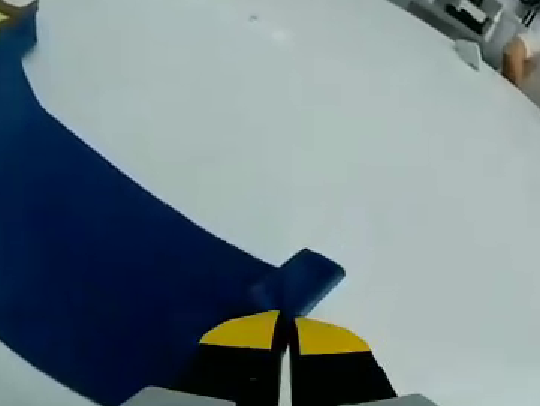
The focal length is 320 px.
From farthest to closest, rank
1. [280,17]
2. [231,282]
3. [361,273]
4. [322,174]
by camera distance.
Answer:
1. [280,17]
2. [322,174]
3. [361,273]
4. [231,282]

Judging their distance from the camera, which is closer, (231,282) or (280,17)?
(231,282)

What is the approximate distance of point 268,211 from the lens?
186 mm

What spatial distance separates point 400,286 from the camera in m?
0.182

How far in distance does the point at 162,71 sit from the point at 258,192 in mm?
133

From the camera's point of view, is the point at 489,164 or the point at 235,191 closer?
the point at 235,191

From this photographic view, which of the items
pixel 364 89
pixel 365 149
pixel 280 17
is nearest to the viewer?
pixel 365 149

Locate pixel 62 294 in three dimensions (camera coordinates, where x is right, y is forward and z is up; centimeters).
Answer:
(-9.4, 11.8, -4.4)

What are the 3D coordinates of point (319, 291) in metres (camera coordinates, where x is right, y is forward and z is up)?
(0.021, 0.134, -0.039)

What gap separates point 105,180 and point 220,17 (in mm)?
258

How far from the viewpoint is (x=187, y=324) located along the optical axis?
0.133 m

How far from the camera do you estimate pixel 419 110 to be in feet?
1.094

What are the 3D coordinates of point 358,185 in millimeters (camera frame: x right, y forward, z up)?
(64, 223, 12)

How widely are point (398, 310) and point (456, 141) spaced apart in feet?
0.814

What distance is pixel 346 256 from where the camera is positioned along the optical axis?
0.184 meters

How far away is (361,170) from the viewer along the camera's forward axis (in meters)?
0.233

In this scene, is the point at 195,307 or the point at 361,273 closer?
the point at 195,307

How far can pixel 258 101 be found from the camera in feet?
0.796

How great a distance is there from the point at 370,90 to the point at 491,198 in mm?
179

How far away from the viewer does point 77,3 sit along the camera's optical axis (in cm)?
25.9

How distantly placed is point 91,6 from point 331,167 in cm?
31.1

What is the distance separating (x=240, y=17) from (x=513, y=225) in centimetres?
39.5

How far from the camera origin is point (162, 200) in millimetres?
168
